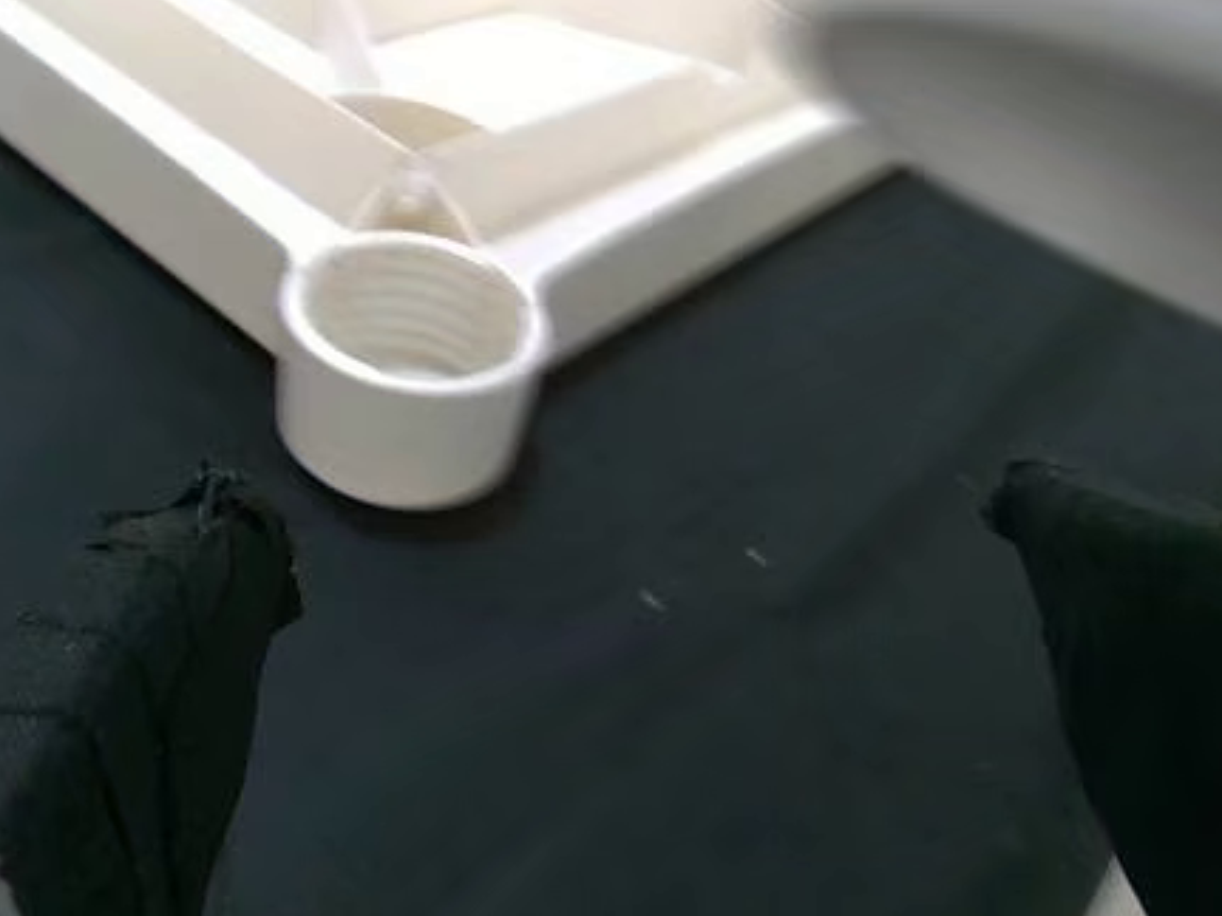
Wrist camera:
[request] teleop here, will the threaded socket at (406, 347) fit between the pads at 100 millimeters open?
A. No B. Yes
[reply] B
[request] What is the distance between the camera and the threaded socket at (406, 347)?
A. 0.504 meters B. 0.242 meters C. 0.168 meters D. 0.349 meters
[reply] B
